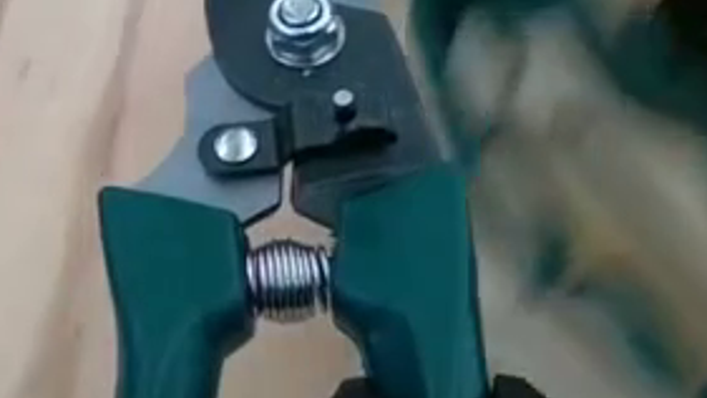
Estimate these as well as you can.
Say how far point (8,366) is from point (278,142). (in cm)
14.4 centimetres
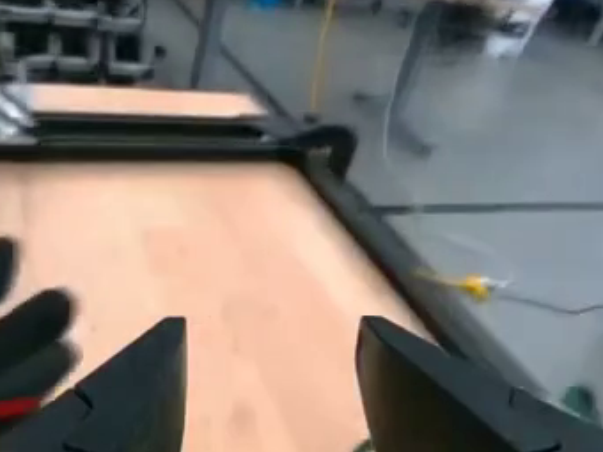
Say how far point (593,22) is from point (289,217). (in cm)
600.7 centimetres
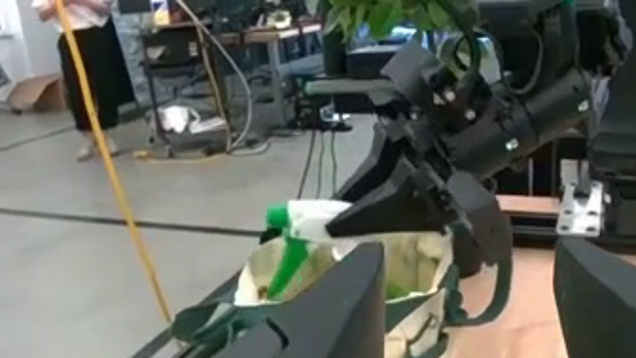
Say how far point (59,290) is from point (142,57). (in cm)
274.2 centimetres
